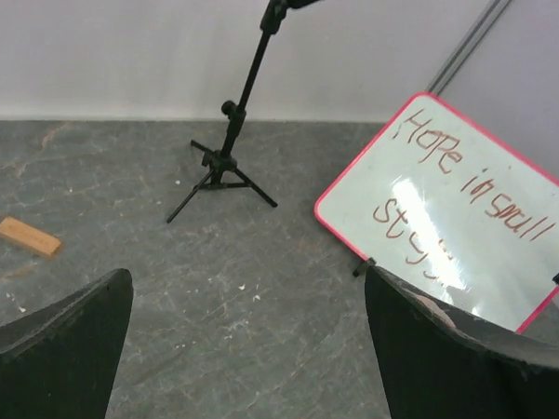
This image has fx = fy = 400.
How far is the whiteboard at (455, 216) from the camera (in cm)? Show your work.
Real span ≈ 34.3 cm
Edges: (362, 151), (556, 286)
Apparent span = √((556 - 362)² + (286 - 151)²) = 236 px
Depth = focal length · real span / apparent span = 400 · 34.3 / 236 = 58.1 cm
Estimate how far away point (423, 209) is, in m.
0.628
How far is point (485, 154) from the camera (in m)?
0.622
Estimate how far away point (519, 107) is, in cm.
81.5
